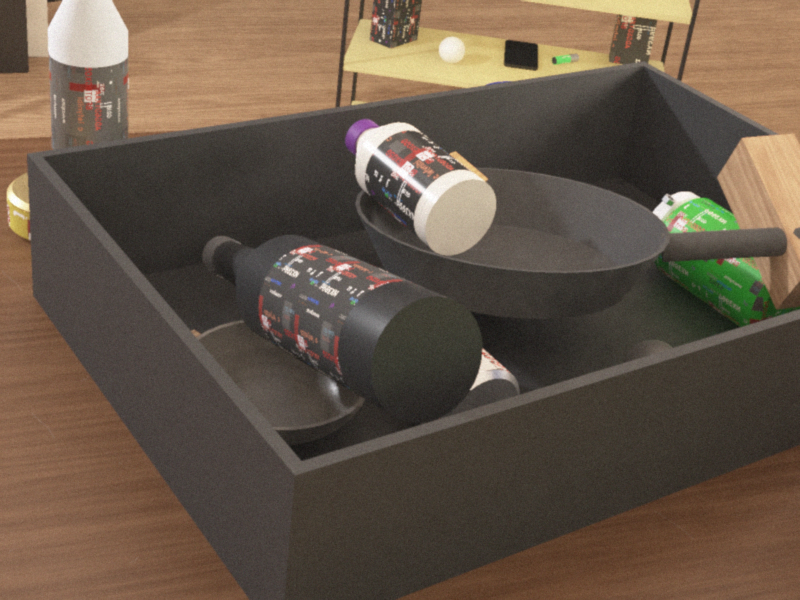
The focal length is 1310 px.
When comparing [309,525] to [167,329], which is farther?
[167,329]

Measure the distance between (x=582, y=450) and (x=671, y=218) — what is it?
13.99 inches

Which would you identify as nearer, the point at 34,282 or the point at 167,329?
the point at 167,329

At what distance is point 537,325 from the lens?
1039 millimetres

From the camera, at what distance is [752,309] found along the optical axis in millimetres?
1024

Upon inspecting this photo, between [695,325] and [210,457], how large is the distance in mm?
472

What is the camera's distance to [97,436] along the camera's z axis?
0.865 m

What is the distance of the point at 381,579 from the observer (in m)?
0.749

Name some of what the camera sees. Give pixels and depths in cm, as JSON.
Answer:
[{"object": "bottle", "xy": [421, 185], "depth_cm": 94.4}]

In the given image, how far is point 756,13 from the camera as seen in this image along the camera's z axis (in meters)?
4.114

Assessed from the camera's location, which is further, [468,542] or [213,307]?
[213,307]

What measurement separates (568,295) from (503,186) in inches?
8.43

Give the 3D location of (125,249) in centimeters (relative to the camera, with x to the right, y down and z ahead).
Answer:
(-21.4, -3.9, 101.8)

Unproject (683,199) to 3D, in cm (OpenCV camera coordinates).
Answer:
(24.0, -8.5, 110.5)

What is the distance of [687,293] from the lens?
111.0 centimetres

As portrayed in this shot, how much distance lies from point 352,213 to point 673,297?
282mm

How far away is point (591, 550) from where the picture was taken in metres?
0.822

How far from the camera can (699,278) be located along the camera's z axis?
1065mm
